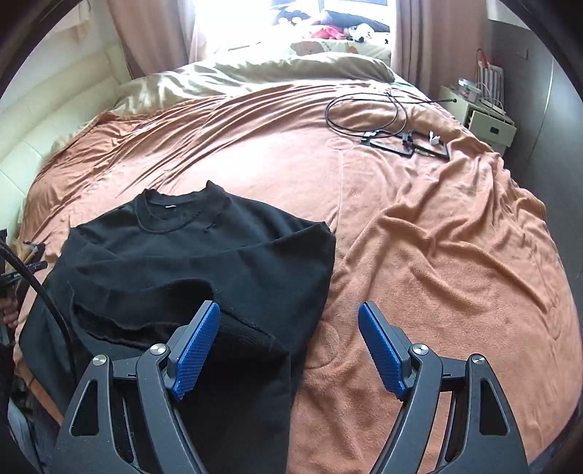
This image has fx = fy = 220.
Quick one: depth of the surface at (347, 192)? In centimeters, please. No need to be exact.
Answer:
32 centimeters
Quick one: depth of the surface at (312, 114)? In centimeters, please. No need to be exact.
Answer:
48 centimeters
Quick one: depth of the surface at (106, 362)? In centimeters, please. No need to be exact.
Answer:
6 centimeters
